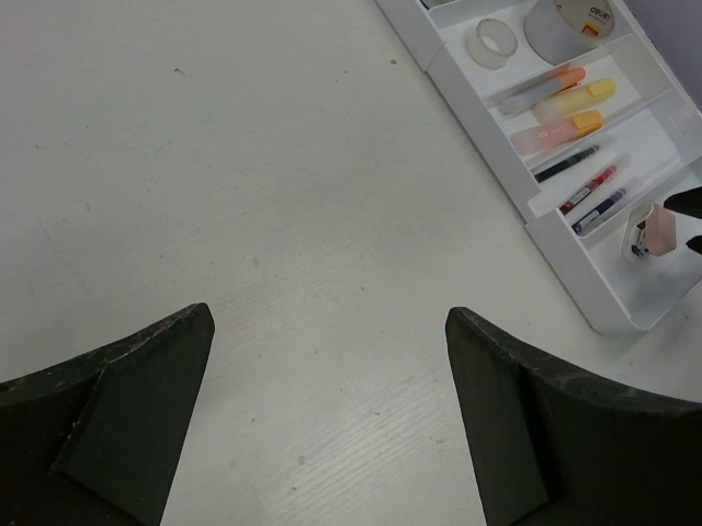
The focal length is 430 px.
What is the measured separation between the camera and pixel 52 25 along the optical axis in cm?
34.0

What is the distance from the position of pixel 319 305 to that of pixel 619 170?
0.368 m

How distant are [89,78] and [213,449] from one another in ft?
0.983

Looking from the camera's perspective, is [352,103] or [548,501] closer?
[548,501]

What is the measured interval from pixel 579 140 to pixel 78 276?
1.499 feet

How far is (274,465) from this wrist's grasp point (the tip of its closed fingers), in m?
0.199

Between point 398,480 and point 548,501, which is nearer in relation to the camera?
point 548,501

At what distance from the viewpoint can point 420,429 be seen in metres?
0.336

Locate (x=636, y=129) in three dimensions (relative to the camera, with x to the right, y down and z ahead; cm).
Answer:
(33.9, -15.9, 49.1)

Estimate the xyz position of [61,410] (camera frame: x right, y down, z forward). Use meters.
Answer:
(-0.048, 0.025, 0.073)

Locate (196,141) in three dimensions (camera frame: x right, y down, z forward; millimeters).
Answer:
(-118, -102, 348)

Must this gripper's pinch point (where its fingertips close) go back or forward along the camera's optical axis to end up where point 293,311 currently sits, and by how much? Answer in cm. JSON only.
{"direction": "forward", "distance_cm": 18.4}

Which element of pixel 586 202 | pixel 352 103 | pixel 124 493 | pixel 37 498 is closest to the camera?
pixel 37 498

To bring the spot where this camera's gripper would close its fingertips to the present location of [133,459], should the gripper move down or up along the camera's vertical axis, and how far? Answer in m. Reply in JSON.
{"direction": "down", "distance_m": 0.027}

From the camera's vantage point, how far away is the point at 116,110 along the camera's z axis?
336 millimetres

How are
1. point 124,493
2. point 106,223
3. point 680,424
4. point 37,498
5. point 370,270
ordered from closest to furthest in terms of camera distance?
point 680,424 → point 37,498 → point 124,493 → point 106,223 → point 370,270

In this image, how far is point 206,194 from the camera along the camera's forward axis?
33.8 cm

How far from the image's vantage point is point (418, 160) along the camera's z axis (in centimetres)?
40.2

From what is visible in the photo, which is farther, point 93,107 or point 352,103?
point 352,103

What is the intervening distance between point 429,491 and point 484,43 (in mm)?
420

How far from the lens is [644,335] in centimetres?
42.2

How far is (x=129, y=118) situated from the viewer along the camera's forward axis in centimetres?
33.7

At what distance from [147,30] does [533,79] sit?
0.363 m

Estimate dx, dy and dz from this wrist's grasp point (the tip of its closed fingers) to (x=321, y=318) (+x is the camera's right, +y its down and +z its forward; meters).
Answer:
(-0.011, 0.023, 0.188)

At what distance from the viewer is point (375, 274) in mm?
360

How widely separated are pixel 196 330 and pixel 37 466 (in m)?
0.071

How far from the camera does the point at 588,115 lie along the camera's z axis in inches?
17.76
